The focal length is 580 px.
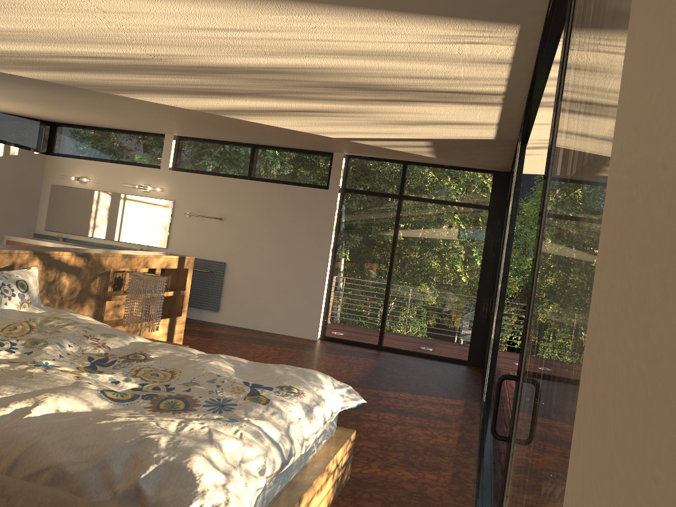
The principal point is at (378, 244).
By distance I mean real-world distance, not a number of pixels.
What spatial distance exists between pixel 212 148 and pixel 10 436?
6.74m

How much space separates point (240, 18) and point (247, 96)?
1.27 metres

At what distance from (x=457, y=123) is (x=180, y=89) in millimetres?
2198

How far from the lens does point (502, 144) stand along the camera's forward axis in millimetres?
5697

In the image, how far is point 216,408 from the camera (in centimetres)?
222

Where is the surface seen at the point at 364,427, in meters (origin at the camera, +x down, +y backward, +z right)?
(1.31, -4.18, -0.11)

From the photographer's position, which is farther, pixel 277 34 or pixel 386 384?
pixel 386 384

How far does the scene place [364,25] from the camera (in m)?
2.86

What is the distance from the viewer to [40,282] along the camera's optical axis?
11.9 ft

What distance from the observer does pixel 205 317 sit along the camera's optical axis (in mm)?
7926

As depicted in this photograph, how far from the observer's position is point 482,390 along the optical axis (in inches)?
229

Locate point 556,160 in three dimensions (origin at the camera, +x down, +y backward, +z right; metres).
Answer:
(-0.19, -1.29, 0.39)

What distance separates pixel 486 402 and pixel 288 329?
3.18 m

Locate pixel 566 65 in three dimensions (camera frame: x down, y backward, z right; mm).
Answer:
(-427, -1391, 447)

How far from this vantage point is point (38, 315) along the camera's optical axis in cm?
293

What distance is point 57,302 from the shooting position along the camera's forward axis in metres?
3.79

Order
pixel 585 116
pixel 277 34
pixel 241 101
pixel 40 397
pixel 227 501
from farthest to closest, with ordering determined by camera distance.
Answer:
pixel 241 101, pixel 277 34, pixel 40 397, pixel 227 501, pixel 585 116

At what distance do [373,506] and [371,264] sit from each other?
484 centimetres

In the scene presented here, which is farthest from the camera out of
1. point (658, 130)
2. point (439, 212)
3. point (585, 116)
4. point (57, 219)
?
point (57, 219)

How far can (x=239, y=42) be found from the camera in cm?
305

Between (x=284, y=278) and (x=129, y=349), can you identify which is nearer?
(x=129, y=349)

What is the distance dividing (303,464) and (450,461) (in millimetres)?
1468
